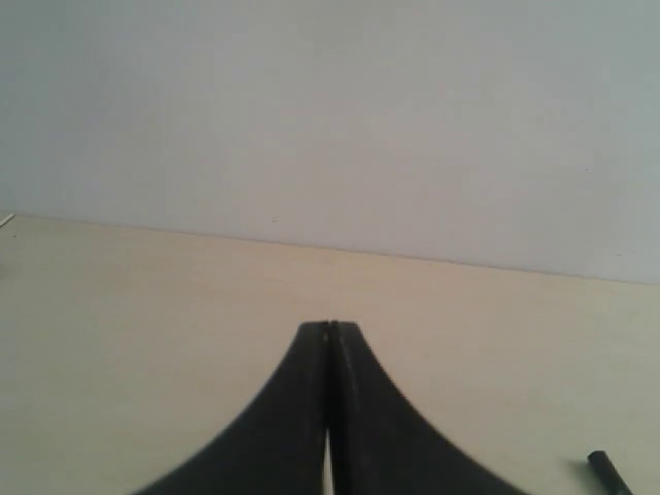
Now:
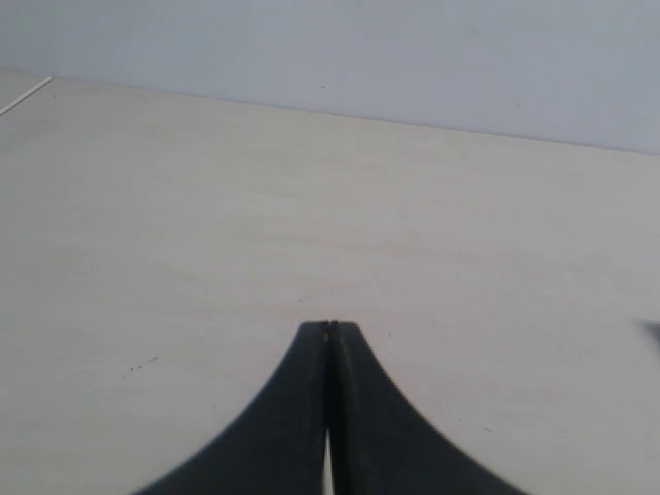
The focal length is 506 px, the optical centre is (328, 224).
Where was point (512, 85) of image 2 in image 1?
[448, 222]
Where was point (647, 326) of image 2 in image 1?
[572, 471]
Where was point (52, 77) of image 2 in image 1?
[18, 214]
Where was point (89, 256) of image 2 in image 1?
[45, 420]
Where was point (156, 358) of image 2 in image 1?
out of view
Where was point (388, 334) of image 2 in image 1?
out of view
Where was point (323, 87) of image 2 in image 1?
[279, 222]
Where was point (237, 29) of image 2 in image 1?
[199, 174]
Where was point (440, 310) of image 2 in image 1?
hidden
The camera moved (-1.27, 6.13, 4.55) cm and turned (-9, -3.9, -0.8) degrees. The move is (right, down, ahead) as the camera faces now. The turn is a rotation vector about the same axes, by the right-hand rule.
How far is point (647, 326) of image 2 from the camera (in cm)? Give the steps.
Same point in image 1: (572, 471)
Lens distortion: small
With the camera's turn undone = (572, 471) rotated by (9, 3.9, 0.8) degrees = (596, 389)
Shift in y = 389 - 326 = 63 px
Pixels from centre = 389 - 224 = 165 px
Depth = (focal length * move down - pixels from centre * move ahead) / shift = (506 * 6.13 - 165 * 4.55) / 63 = (3101.78 - 750.75) / 63 = 2351.03 / 63 = 37.3 cm
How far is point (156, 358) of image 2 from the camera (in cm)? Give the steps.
Same point in image 1: out of view, so can't triangulate
Depth ≈ 32.1 cm
